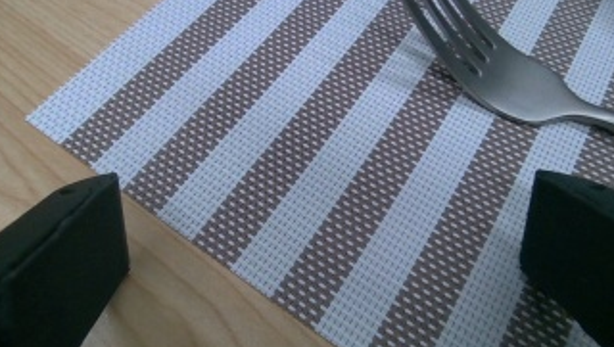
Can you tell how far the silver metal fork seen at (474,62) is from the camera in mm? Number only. 118
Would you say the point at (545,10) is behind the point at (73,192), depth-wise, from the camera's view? Yep
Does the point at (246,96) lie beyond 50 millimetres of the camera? Yep
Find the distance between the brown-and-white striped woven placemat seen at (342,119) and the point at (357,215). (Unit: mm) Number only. 28
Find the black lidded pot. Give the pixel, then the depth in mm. Not in the image
